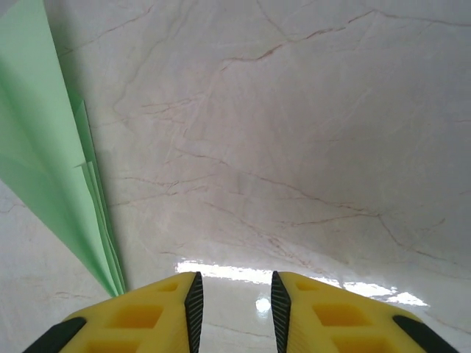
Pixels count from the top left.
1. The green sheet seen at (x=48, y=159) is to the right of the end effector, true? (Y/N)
N.
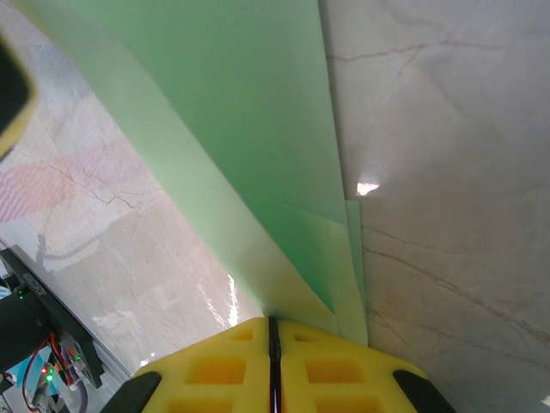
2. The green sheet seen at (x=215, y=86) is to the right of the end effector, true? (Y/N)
N.
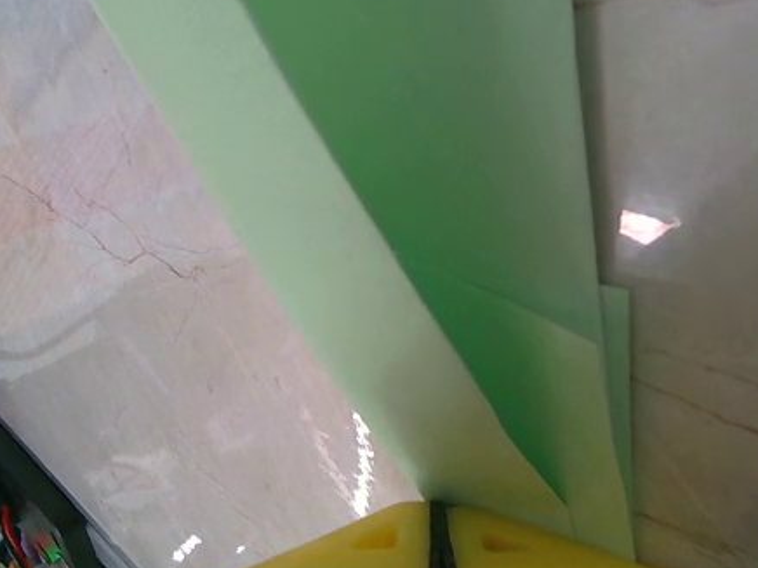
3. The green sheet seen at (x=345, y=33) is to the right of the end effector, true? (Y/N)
N.
